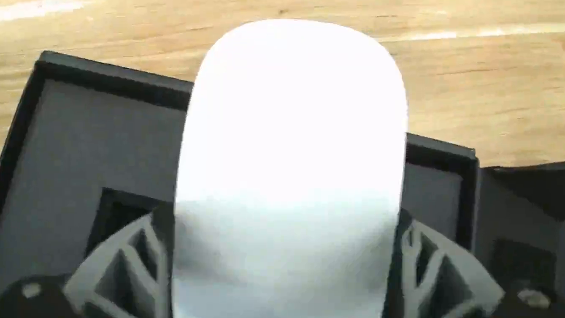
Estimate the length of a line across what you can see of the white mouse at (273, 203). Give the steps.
Physical size: about 5.6 cm
Edge pixels: (176, 191), (396, 220)
Apparent size = sqrt((396 - 176)^2 + (220 - 191)^2) = 222 px
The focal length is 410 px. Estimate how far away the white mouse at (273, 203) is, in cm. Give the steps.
Depth = focal length * physical size / apparent size = 410 * 5.6 / 222 = 10.3 cm
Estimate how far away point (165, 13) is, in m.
0.35
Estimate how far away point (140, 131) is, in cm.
18.1
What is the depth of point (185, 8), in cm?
35.6
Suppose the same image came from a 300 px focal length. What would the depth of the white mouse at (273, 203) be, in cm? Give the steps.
Depth = focal length * physical size / apparent size = 300 * 5.6 / 222 = 7.6 cm
